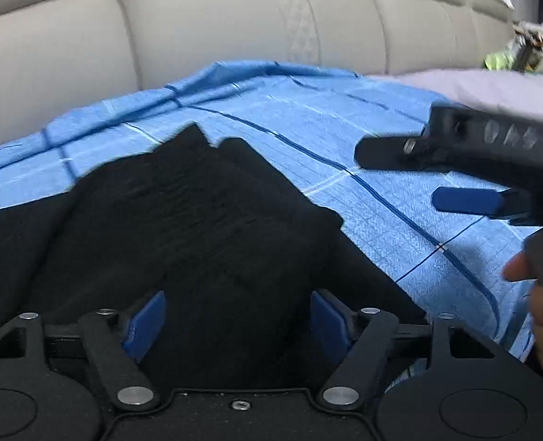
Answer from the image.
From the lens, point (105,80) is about 46.9 centimeters away.
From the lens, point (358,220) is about 26.0 centimeters away.
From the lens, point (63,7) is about 40.4 centimeters away.
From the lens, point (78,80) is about 44.0 centimeters away.
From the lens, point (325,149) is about 34.1 centimeters away.
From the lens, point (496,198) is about 20.1 centimeters away.
